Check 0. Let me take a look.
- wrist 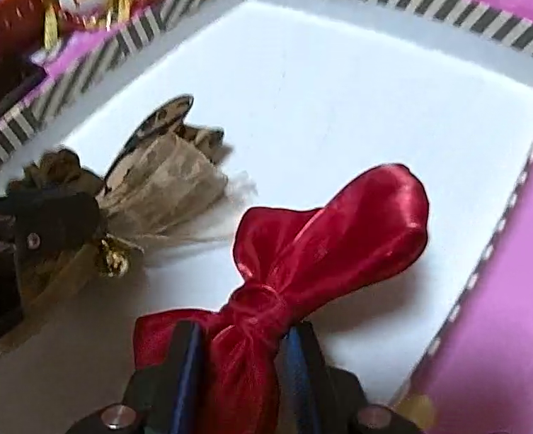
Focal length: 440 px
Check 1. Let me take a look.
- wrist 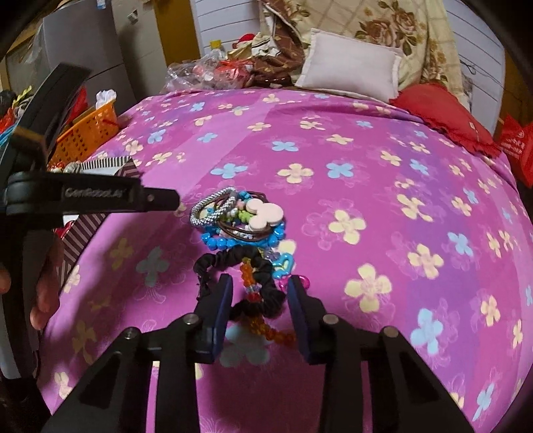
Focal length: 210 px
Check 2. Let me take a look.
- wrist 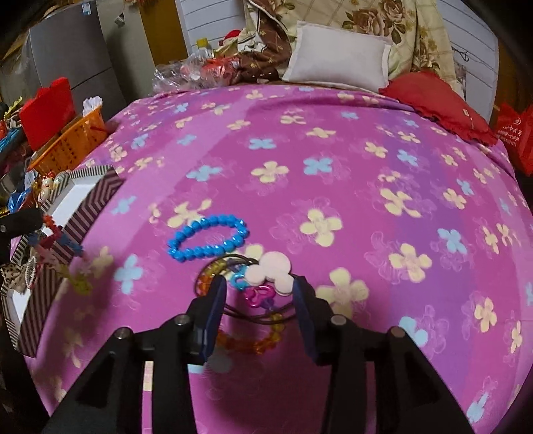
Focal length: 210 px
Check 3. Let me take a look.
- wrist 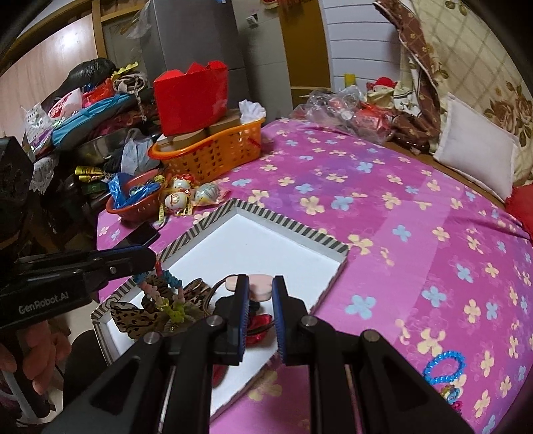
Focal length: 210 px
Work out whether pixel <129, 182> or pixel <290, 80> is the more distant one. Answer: Pixel <290, 80>.
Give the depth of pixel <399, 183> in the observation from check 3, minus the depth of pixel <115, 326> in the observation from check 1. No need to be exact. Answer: 259 mm.
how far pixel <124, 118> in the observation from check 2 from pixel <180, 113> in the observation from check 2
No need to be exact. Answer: 320 mm.
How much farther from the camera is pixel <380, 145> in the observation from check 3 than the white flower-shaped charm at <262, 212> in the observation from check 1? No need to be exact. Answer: 434 mm.
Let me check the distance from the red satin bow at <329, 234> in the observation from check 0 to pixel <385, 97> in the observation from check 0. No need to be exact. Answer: 119 mm.
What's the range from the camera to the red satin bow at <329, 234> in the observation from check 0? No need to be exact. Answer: 118 mm.
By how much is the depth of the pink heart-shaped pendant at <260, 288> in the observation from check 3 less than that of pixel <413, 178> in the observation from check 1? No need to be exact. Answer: 89 mm.
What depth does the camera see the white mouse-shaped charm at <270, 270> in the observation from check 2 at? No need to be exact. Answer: 148 mm.
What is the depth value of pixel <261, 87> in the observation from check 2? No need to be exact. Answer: 486 mm.
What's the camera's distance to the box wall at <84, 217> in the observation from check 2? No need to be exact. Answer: 210 mm.
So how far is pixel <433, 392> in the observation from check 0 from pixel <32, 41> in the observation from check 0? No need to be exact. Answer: 408 mm.
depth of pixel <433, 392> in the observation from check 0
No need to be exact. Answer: 128 mm.
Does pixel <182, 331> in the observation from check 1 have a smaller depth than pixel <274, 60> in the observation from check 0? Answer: Yep.
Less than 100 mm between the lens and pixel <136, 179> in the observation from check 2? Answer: Nope.
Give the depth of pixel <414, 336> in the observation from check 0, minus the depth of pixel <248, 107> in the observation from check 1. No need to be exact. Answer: -295 mm.
